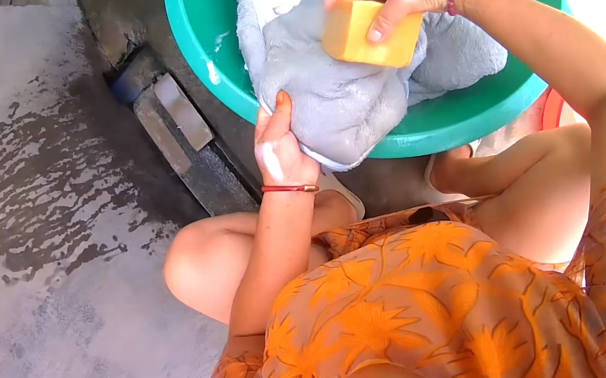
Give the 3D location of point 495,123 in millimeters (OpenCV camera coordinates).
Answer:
(310, -108, 382)

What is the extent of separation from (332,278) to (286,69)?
0.780 ft

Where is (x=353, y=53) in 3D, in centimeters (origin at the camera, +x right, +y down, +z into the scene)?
(5.3, -14.8, 28.7)

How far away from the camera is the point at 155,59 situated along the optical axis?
2.320ft

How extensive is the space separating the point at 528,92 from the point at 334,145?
352 mm

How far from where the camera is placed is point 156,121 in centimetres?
72.0

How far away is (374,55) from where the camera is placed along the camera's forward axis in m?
0.294

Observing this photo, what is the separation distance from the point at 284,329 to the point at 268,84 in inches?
10.51

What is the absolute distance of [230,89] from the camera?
446 millimetres

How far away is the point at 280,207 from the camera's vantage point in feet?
1.046

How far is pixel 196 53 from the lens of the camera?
0.428 metres

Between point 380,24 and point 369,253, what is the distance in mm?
232

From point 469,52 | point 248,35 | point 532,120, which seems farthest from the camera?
point 532,120

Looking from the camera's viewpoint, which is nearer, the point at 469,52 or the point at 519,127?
the point at 469,52

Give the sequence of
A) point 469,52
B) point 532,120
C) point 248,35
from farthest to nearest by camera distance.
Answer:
point 532,120 → point 248,35 → point 469,52

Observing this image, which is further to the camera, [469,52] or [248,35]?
[248,35]

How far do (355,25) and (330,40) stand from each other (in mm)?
57

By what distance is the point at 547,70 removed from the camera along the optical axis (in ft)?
0.572

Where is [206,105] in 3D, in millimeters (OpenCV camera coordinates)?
(-262, -219, 717)

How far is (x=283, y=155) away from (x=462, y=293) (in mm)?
223

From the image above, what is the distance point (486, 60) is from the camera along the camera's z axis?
1.143ft

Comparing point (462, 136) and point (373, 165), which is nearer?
point (462, 136)

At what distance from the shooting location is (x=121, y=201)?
1.854 ft
